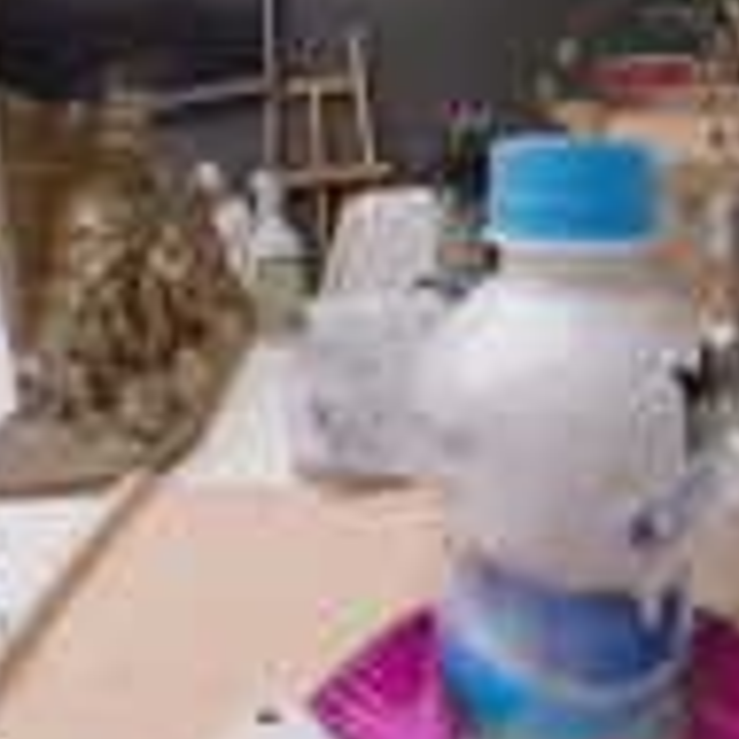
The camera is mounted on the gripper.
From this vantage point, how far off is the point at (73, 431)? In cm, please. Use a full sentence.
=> From where the picture was taken, the point at (73, 431) is about 63.3 cm away.
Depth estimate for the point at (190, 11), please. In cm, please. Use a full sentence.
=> The point at (190, 11) appears at a camera distance of 233.1 cm.
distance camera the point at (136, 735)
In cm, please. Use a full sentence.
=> In this image, the depth of the point at (136, 735) is roughly 31.7 cm.
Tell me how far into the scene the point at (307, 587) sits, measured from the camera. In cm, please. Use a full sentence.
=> The camera sees the point at (307, 587) at a depth of 42.9 cm.
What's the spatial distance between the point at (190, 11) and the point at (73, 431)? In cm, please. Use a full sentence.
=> Measured point to point, the point at (190, 11) and the point at (73, 431) are 225.8 cm apart.
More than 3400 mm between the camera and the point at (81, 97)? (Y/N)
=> N
